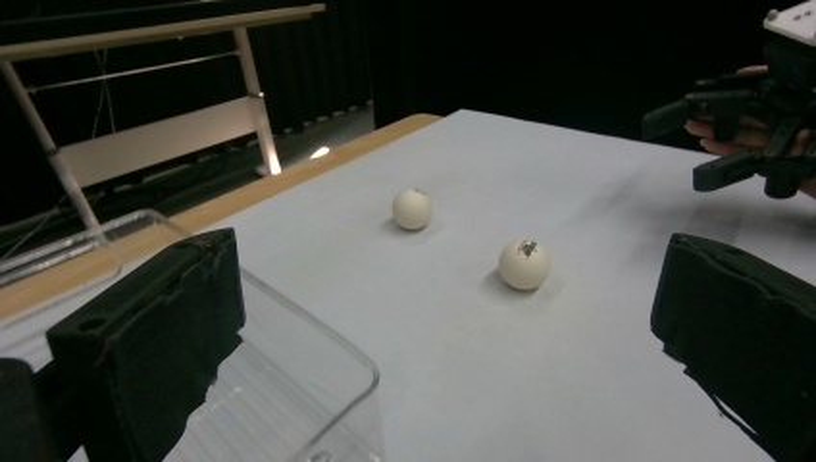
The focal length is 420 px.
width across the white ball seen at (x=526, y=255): 3.8cm
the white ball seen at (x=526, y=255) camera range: 32.0cm
